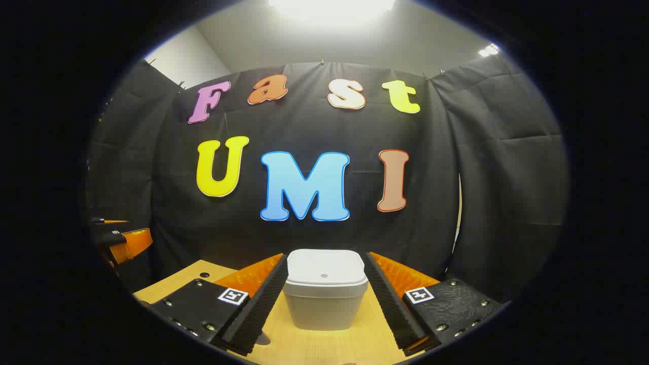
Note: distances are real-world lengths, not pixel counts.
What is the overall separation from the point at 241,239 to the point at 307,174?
43.6 cm

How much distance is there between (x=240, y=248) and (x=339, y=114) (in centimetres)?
80.9

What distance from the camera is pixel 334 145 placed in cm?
62.0

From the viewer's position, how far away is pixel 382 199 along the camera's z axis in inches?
24.79

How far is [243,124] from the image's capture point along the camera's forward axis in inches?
24.21

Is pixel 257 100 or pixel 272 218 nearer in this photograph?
pixel 272 218

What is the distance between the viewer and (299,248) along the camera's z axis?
61.6cm

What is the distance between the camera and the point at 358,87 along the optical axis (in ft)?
2.171

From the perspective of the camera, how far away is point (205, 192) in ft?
1.909

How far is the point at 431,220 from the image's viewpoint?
1.996ft

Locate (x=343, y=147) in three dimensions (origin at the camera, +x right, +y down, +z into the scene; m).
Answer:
(0.071, -0.181, 0.622)

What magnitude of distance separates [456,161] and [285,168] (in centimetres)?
76.9

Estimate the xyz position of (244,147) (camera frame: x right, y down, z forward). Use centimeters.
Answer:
(-34.2, -19.1, 60.1)

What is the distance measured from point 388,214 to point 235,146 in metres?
0.737

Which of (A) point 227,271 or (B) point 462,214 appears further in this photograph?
(A) point 227,271

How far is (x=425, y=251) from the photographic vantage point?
0.608 m

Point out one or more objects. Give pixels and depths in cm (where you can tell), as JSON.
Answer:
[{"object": "wooden table", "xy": [324, 344]}, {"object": "bin", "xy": [324, 296], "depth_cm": 27.4}]
